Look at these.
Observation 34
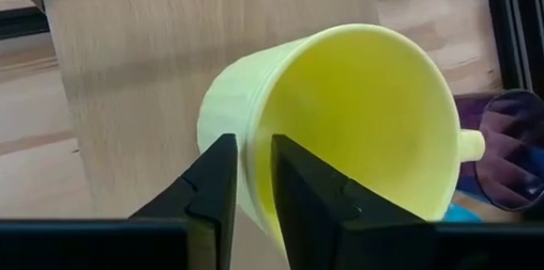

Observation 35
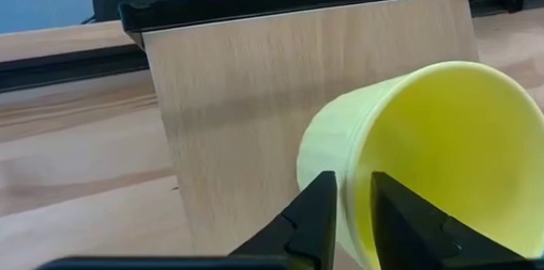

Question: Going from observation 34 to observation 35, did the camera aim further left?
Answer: yes

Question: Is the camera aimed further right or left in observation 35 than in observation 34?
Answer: left

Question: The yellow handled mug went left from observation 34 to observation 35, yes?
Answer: no

